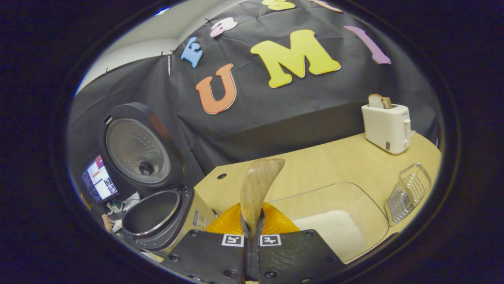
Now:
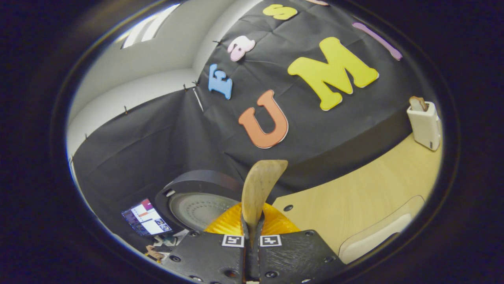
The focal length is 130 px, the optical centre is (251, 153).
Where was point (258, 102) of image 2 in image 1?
[217, 73]
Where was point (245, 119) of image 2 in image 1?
[202, 86]
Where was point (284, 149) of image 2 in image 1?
[228, 117]
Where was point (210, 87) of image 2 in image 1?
[182, 56]
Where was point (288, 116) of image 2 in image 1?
[238, 87]
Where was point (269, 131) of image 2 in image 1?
[218, 99]
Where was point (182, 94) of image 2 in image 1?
[156, 59]
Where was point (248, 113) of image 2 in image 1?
[205, 80]
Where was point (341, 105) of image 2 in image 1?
[289, 85]
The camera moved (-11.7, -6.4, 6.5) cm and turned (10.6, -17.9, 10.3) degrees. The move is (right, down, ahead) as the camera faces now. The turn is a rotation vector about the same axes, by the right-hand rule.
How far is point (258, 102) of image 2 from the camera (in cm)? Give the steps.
Same point in image 1: (217, 73)
Lens distortion: too large to triangulate
Depth ≈ 70.3 cm
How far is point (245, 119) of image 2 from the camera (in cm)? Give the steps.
Same point in image 1: (202, 86)
Lens distortion: too large to triangulate
Depth ≈ 80.9 cm
